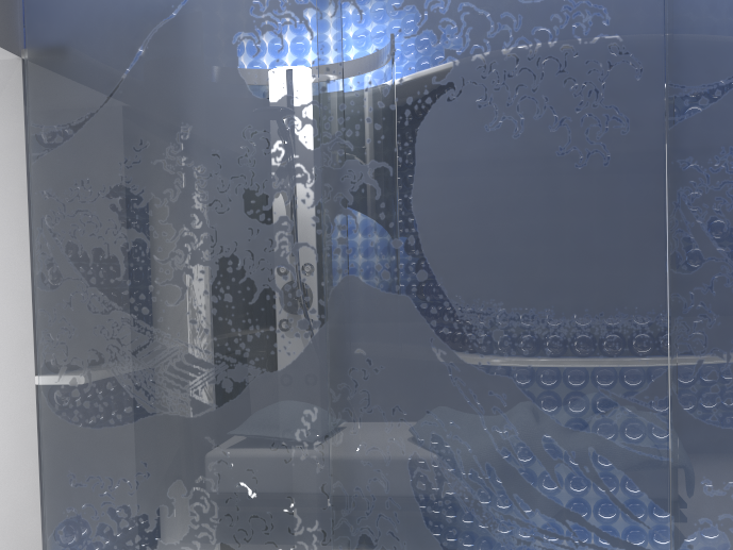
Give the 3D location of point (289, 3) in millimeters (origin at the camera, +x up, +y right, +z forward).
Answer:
(882, -251, 3114)

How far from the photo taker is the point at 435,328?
3.03 meters

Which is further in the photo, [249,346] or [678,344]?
[249,346]

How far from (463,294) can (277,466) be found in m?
0.84

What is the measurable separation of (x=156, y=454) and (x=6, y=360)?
638 millimetres

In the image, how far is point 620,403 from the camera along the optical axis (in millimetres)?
2957

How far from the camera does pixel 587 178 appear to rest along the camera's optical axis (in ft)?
9.75

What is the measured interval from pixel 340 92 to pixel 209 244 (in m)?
0.66

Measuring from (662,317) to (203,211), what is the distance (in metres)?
1.51

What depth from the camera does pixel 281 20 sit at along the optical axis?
3.12 metres

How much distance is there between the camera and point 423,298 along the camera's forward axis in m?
3.03

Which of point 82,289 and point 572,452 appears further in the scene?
point 82,289

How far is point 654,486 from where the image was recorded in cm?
294

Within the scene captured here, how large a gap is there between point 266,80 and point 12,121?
91 cm

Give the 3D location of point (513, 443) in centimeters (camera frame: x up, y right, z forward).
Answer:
(-54, 47, 300)

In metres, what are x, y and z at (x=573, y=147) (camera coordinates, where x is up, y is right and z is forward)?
(0.39, 0.64, 2.98)

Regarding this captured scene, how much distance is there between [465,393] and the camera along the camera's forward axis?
3.02 meters

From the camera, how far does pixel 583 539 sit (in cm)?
297

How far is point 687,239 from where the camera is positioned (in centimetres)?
291

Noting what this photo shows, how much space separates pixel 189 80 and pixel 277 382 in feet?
3.43
